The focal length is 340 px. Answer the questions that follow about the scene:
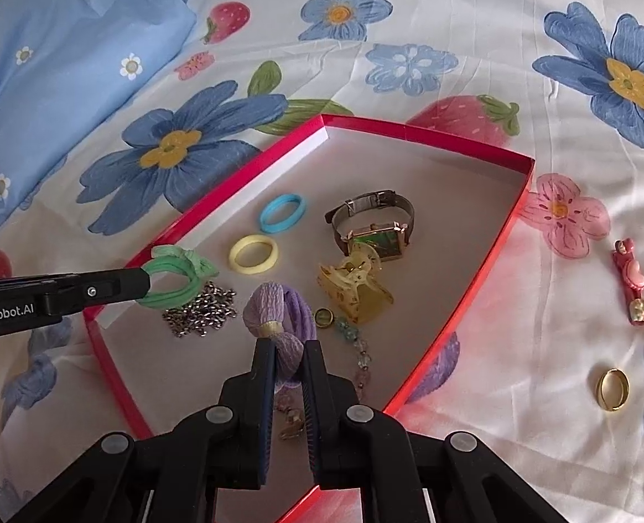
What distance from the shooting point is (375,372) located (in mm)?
162

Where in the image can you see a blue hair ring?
[284, 212]

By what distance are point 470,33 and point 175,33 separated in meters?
0.54

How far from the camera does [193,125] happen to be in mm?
393

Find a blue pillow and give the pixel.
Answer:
(28, 47)

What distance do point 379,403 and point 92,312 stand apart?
0.708ft

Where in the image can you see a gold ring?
[613,388]

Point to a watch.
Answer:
[374,224]

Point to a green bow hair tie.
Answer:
[180,282]

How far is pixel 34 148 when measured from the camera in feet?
1.30

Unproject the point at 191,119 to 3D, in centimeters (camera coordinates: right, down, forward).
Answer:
(-17.1, -19.2, 40.3)

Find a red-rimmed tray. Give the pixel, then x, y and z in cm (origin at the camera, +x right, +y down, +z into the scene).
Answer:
(487, 263), at (8.4, 0.1, 15.8)

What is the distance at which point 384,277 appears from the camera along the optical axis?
20.3 centimetres

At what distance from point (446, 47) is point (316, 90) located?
0.602 ft

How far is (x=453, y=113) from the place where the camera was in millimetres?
298

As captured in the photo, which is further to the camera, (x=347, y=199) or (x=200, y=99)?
(x=200, y=99)

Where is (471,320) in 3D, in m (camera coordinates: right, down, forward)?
(0.082, 0.032, 0.172)

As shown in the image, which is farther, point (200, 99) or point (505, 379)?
point (200, 99)

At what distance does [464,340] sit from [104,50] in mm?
690

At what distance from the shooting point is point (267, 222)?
0.873ft

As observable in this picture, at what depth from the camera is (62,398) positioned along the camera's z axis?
0.531 feet

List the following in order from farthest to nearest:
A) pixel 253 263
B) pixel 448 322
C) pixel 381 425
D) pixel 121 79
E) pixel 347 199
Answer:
1. pixel 121 79
2. pixel 347 199
3. pixel 253 263
4. pixel 448 322
5. pixel 381 425

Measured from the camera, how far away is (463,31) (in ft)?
1.16
